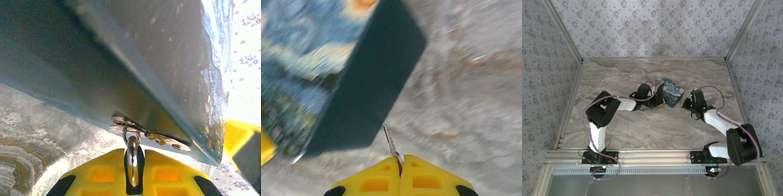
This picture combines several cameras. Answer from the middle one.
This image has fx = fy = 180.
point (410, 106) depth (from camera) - 6.3 inches
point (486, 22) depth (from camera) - 5.6 inches
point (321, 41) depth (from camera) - 4.3 inches
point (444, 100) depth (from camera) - 5.8 inches
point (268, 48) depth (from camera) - 5.4 inches
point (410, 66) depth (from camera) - 6.3 inches
